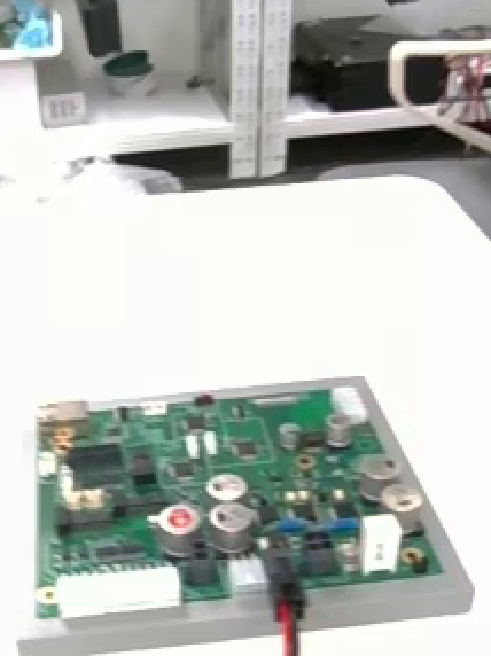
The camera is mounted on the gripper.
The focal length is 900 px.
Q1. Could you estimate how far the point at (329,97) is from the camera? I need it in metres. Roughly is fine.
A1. The point at (329,97) sits about 2.72 m away.

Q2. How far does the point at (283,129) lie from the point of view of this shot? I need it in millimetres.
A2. Depth: 2672 mm.

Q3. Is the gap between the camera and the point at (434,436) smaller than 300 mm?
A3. no

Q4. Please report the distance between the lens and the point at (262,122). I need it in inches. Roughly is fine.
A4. Looks like 104 in.

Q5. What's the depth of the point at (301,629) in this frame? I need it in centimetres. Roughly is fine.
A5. Close to 38 cm.

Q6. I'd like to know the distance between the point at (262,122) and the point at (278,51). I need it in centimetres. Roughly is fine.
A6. Roughly 20 cm.

